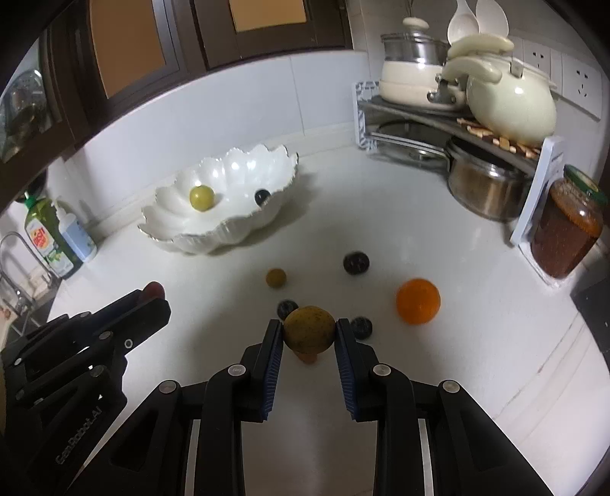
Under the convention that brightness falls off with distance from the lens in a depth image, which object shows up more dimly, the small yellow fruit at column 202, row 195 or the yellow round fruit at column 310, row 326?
The small yellow fruit.
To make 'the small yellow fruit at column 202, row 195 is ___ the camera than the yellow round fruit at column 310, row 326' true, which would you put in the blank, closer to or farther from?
Farther from.
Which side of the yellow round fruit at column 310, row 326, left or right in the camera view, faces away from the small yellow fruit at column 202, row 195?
Right.
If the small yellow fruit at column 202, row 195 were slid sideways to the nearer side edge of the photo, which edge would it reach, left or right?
Left.
